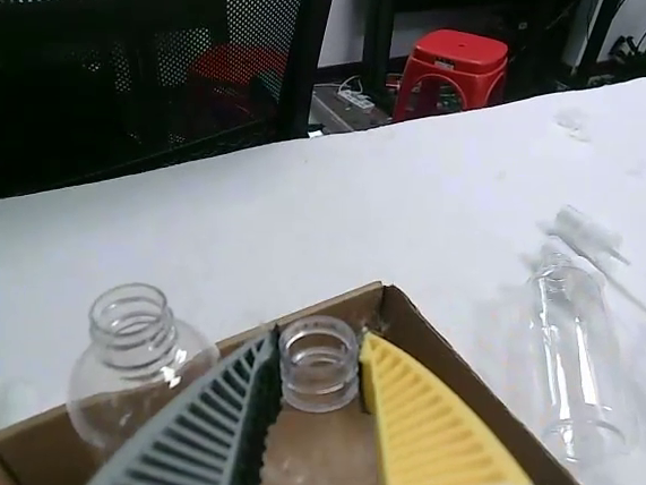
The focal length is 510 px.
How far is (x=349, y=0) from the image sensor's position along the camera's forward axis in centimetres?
194.8

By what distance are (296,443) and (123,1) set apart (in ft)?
1.087

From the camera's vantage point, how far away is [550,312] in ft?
0.939

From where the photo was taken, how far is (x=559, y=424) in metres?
0.234

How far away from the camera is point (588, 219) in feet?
1.160

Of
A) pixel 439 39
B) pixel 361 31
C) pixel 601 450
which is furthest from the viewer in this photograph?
pixel 361 31

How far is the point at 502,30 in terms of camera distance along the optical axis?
85.49 inches

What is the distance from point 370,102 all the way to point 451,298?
1886mm

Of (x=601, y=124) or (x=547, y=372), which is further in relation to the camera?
(x=601, y=124)

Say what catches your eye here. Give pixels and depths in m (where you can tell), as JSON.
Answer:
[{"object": "clear bottle", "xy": [319, 359]}, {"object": "red stool", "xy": [459, 58], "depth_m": 1.537}]

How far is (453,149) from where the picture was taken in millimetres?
399

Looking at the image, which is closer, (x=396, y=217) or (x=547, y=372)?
(x=547, y=372)

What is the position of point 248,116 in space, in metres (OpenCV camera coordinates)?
(-0.072, -0.121, 0.495)

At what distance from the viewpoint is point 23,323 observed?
248 millimetres

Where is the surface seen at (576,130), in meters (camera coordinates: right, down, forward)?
(0.215, -0.095, 0.441)

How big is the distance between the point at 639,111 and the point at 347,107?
1608 millimetres

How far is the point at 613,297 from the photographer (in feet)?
0.992

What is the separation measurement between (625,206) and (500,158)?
0.303ft
